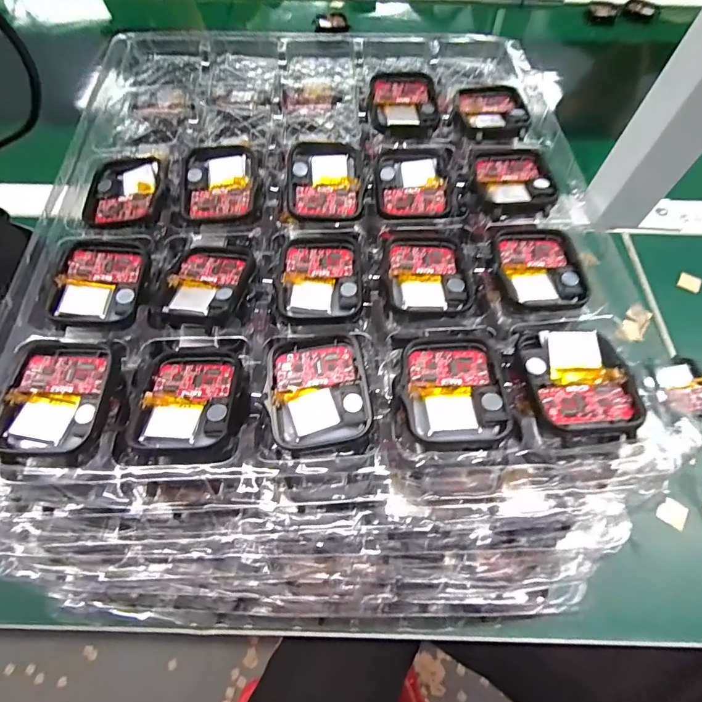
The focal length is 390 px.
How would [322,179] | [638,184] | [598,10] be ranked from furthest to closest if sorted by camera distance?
[598,10] > [638,184] > [322,179]

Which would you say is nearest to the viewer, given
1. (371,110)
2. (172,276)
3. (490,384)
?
(490,384)

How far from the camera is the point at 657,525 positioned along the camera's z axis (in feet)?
0.780

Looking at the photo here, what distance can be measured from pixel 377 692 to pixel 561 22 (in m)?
0.843

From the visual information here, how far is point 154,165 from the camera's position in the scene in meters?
0.205

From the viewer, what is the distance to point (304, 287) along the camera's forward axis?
0.177 m

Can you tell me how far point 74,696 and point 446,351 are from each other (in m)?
1.029

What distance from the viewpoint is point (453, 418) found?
14.6cm

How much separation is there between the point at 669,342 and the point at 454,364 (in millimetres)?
246

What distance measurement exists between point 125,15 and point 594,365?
1153 millimetres

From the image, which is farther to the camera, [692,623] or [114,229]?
[692,623]

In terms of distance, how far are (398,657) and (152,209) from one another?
1.434ft

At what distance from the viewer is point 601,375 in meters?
0.147

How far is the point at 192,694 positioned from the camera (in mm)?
745

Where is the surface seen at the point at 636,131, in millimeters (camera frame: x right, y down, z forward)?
(217, -167, 298)

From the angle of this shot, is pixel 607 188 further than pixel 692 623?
Yes

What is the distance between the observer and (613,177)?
321 mm

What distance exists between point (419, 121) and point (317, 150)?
0.063 metres

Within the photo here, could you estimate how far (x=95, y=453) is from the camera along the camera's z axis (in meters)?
0.138

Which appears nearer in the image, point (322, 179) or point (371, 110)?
point (322, 179)

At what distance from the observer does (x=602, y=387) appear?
0.145m

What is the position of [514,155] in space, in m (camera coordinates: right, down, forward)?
(0.086, -0.102, 0.206)

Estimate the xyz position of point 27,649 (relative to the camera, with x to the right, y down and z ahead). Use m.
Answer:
(-0.624, 0.576, 0.757)
